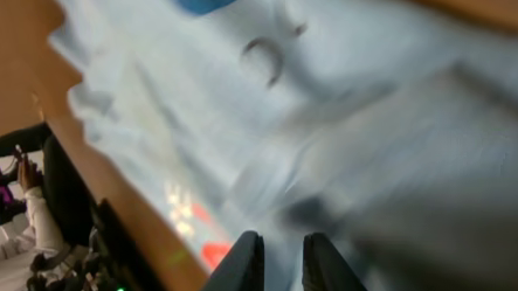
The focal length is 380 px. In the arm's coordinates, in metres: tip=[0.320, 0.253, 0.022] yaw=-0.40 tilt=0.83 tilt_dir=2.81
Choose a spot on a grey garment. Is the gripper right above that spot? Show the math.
Grey garment: pixel (491, 213)
Spot straight below the gripper: (345, 206)
Error right in the image ~ 0.034 m
Error up in the image ~ 0.017 m
Image right, in the arm's axes = (cos(yaw), sin(yaw)) = (cos(-0.40), sin(-0.40)) = (0.921, -0.389)
Image up, in the arm's axes = (-sin(yaw), cos(yaw)) = (0.389, 0.921)
Move = error right * image right + error up * image up = 0.034 * (0.921, -0.389) + 0.017 * (0.389, 0.921) = (0.038, 0.002) m
New position = tip + move = (0.320, 0.253) + (0.038, 0.002) = (0.358, 0.255) m
Distance to move = sqrt(0.038**2 + 0.002**2) = 0.038 m
Lined up (within 0.02 m)? 0.038 >= 0.02, so no
